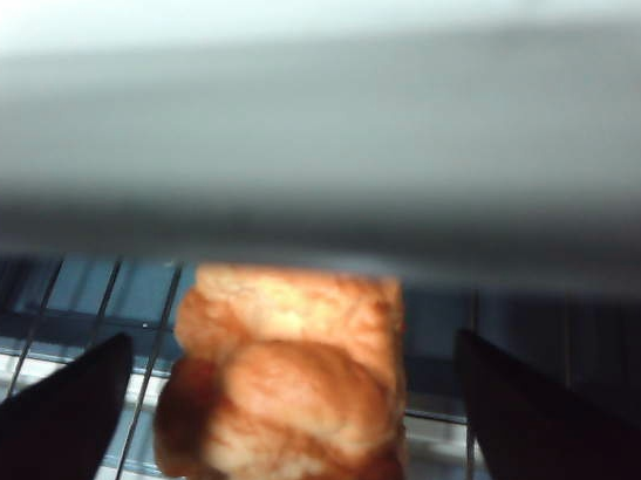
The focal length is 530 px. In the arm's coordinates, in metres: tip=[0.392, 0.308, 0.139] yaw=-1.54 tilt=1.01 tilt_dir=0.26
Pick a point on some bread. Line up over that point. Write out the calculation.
Bread: pixel (290, 400)
Spot straight below the gripper: (297, 348)
Error right in the image ≈ 0.005 m
Error up in the image ≈ -0.018 m
Image right, in the arm's axes = (cos(yaw), sin(yaw)) = (cos(-1.54), sin(-1.54)) = (0.031, -1.000)
Image up, in the arm's axes = (-sin(yaw), cos(yaw)) = (1.000, 0.031)
Move = error right × image right + error up × image up = 0.005 × (0.031, -1.000) + (-0.018) × (1.000, 0.031) = (-0.018, -0.006) m
Goal = tip + move = (0.392, 0.308) + (-0.018, -0.006) = (0.374, 0.302) m
Distance to move = √((-0.018)² + (-0.006)²) = 0.019 m
Lined up before the move (within 0.02 m)? 0.019 < 0.02, so yes
